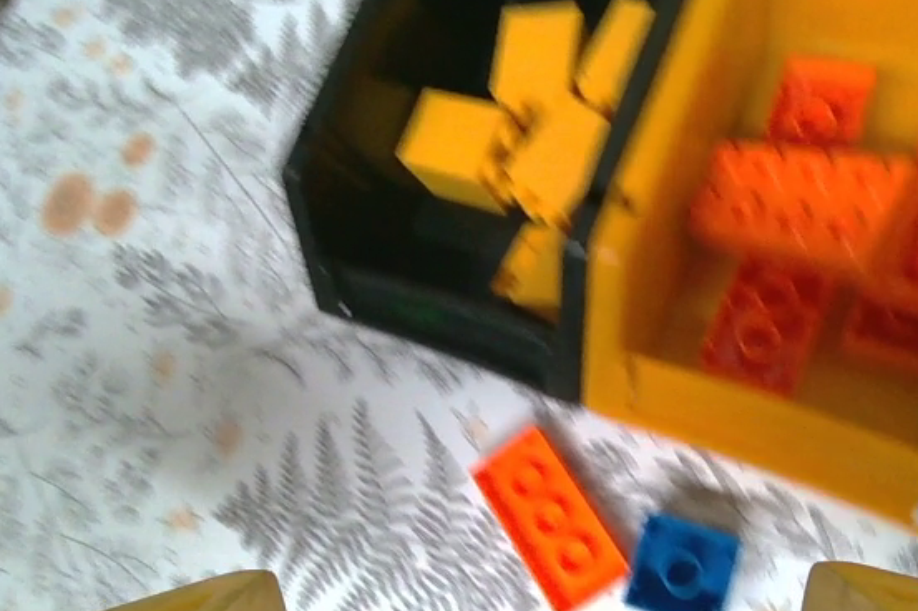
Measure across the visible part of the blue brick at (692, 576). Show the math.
True size ≈ 3.0 cm
Edges: (636, 559), (728, 587)
Size in the image = √((728 − 636)² + (587 − 559)²) = 96 px
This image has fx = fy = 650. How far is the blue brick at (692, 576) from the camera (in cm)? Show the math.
Depth = focal length × true size ÷ size in the image = 650 × 3.0 ÷ 96 = 20.3 cm
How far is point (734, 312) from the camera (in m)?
0.220
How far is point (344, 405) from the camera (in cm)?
28.7
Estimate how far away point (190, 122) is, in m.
0.359
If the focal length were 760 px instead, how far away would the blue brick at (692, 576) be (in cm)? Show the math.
Depth = focal length × true size ÷ size in the image = 760 × 3.0 ÷ 96 = 23.8 cm
